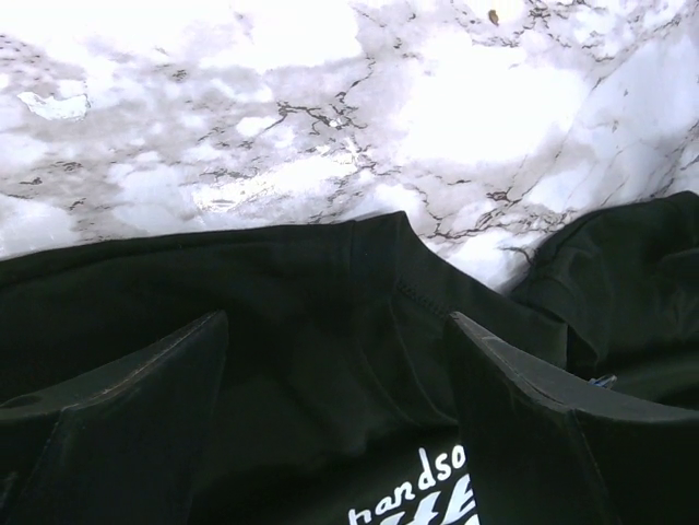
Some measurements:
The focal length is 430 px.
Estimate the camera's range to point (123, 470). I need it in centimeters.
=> 8.3 cm
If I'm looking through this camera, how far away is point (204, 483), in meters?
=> 0.154 m
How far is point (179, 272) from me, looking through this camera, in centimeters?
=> 14.0 cm
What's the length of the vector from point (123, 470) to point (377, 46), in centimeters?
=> 16.3 cm
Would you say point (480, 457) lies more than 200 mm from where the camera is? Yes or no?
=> no
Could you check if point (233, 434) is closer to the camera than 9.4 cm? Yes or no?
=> no
